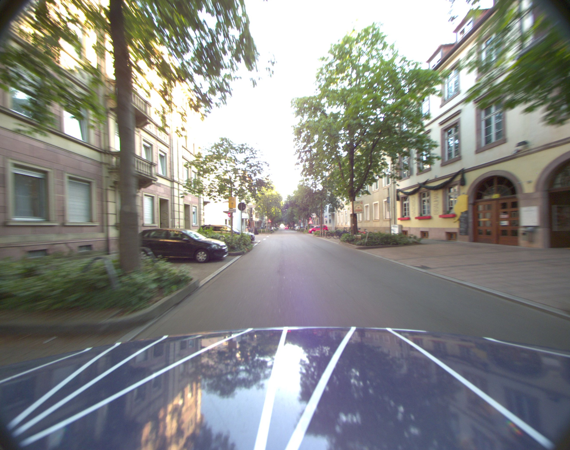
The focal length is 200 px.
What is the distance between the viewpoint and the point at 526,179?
9034 millimetres

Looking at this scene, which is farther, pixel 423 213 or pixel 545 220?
pixel 423 213

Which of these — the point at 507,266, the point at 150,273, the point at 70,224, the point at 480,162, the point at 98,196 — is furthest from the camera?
the point at 480,162

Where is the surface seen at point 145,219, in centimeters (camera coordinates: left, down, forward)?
(913, -51, 1298)

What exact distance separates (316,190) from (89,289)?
23420 mm

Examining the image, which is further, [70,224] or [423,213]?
[423,213]

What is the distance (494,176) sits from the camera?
10419mm

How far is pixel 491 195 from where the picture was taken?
35.2ft

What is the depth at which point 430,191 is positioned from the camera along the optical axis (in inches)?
582

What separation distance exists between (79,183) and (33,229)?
2.69 meters

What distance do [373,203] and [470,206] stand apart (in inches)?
484

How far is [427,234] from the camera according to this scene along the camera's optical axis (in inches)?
609

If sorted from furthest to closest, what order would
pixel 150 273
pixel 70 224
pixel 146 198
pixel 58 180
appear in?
pixel 146 198, pixel 70 224, pixel 58 180, pixel 150 273

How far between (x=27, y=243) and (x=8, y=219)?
93 cm

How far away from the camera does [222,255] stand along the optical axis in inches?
335

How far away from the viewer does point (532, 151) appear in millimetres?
8747

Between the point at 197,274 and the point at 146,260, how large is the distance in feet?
8.32

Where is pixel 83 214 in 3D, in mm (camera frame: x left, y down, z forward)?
(9055, -588, 8951)

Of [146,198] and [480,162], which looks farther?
[146,198]

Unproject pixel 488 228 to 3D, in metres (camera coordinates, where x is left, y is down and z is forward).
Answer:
(-11.08, 0.09, 10.97)

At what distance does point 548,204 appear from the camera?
28.0 feet

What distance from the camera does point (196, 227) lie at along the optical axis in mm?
20415

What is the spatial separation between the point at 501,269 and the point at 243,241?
11108 mm
